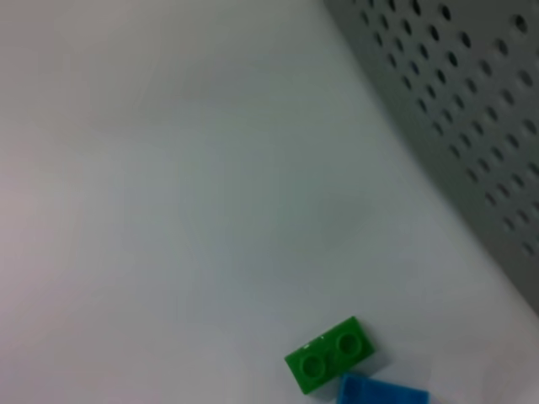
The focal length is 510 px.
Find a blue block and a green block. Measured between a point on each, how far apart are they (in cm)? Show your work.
Blue block: at (379, 392), depth ≈ 19.5 cm
Green block: at (328, 353), depth ≈ 19.9 cm
Gap in the image plane ≈ 2.3 cm
Depth gap = 19.9 - 19.5 = 0.4 cm
Distance = √(gap in the image plane² + depth gap²) = √(2.3² + 0.4²) = 2.3 cm
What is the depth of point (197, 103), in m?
0.230
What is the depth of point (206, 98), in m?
0.231
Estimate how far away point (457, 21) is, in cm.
14.1
